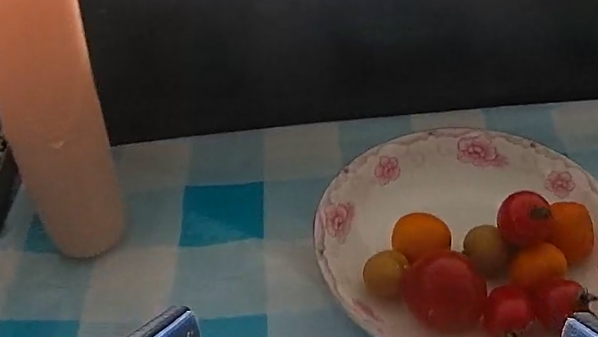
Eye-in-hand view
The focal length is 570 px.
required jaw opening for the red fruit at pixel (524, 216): 3 cm.
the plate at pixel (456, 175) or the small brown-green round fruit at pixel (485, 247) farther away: The plate.
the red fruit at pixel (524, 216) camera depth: 30 cm.
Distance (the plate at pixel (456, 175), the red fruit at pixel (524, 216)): 9 cm.
